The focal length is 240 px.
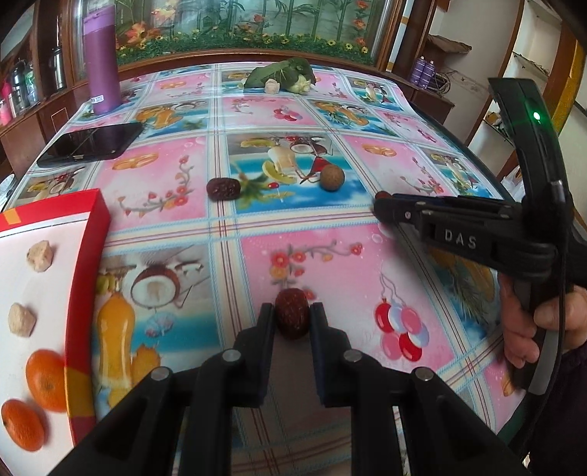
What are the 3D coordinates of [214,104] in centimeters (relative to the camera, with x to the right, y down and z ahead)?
(-11.7, -20.2, 30.2)

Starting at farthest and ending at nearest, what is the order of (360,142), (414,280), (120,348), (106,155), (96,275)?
(360,142) → (106,155) → (414,280) → (96,275) → (120,348)

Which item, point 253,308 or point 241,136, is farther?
point 241,136

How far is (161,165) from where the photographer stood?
0.195 metres

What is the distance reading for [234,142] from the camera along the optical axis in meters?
0.232

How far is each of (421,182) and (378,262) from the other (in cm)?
15.4

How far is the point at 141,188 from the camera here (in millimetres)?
173

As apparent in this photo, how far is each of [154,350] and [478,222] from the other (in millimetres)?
185

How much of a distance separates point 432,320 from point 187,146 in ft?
0.889

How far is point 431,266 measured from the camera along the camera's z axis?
0.170m

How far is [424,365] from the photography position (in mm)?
116

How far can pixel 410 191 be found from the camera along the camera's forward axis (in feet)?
0.762

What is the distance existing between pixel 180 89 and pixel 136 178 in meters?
0.292

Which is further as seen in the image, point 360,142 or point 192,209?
point 360,142

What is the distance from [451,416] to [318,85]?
1.782 ft

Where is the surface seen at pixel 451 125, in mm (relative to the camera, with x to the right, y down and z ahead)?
(1139, -830, 1284)

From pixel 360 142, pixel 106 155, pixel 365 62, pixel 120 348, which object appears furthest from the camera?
pixel 365 62

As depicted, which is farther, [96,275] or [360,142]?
[360,142]

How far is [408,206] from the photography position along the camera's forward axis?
154mm

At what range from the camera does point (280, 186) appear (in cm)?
19.7

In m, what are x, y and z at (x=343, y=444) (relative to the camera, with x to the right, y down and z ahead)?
(0.026, 0.104, 0.083)

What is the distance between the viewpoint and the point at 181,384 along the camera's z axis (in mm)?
62

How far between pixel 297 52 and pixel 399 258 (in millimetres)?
1293
